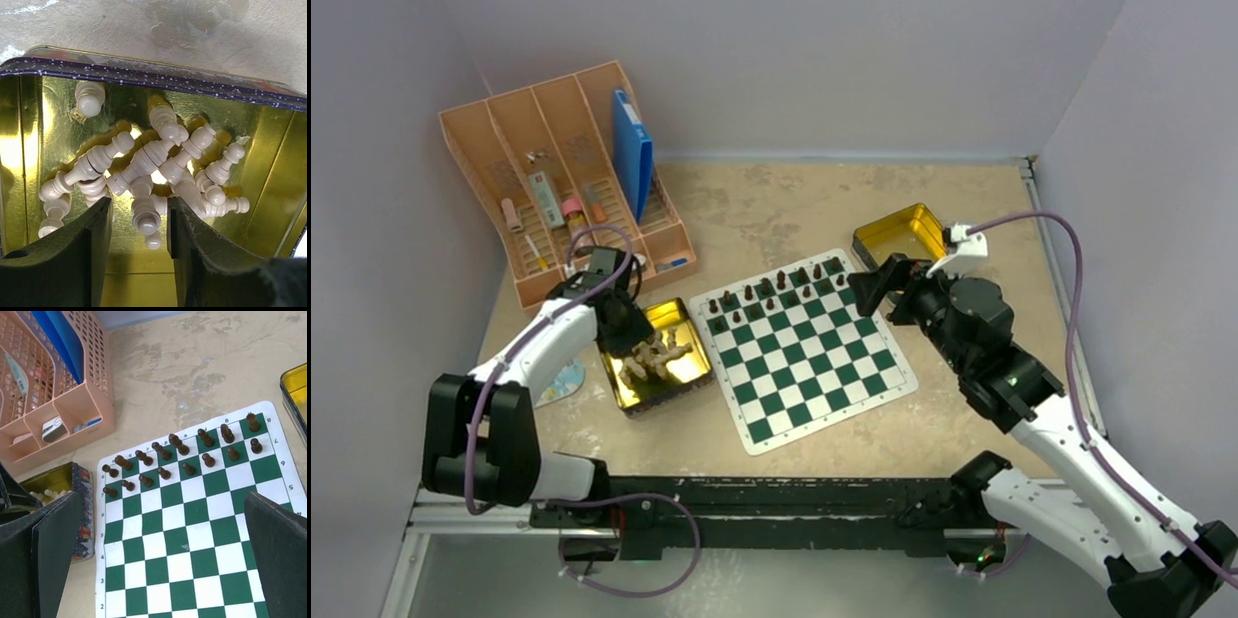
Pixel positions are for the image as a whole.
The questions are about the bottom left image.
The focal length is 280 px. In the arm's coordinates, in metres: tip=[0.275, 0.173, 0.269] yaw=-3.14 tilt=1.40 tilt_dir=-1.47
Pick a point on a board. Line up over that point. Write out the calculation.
Board: pixel (189, 566)
Where the gripper would land: (257, 562)
Gap right in the image ≈ -0.092 m
Gap up in the image ≈ 0.000 m
Image right, in the arm's axes = (cos(yaw), sin(yaw)) = (cos(-3.14), sin(-3.14)) = (-1.000, -0.002)
Image up, in the arm's axes = (-sin(yaw), cos(yaw)) = (0.002, -1.000)
Move = gap right × image right + gap up × image up = -0.092 × (-1.000, -0.002) + 0.000 × (0.002, -1.000) = (0.092, 0.000) m
Goal = tip + move = (0.275, 0.173) + (0.092, 0.000) = (0.367, 0.173) m
Distance to move = √(0.092² + 0.000²) = 0.092 m
Lined up before the move (within 0.02 m)? 0.092 ≥ 0.02, so no
